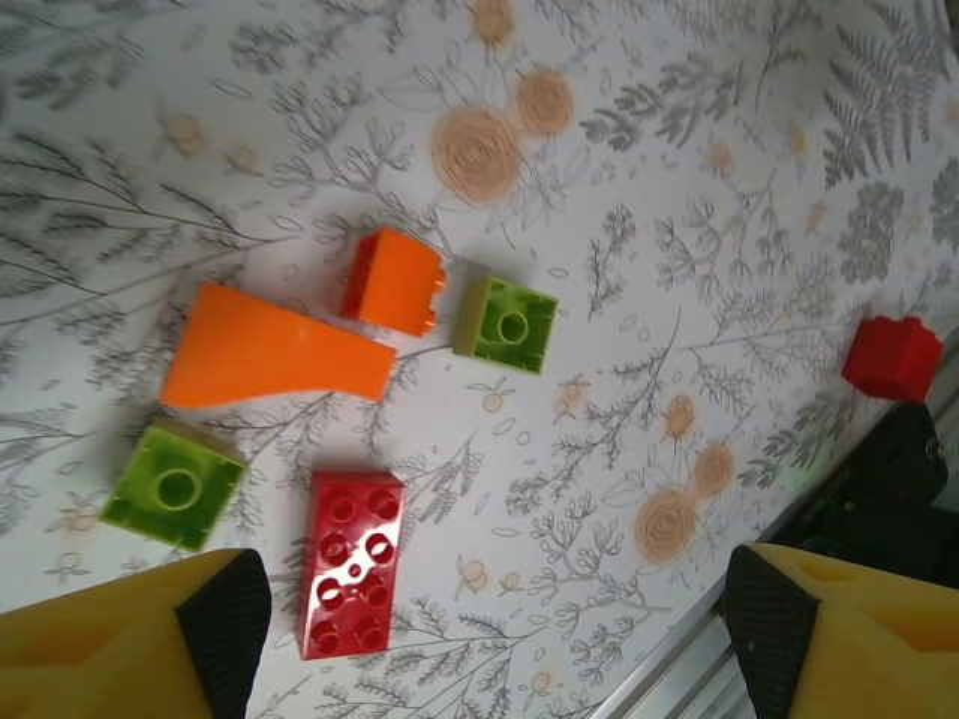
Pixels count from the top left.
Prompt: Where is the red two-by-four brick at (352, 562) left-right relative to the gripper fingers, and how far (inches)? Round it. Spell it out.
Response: two inches left

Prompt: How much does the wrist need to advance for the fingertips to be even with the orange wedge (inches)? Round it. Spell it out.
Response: four inches

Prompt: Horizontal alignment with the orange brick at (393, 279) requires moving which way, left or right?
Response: left

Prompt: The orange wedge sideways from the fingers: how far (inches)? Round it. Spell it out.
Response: three inches left

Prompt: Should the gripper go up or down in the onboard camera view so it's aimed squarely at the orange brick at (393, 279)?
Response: up

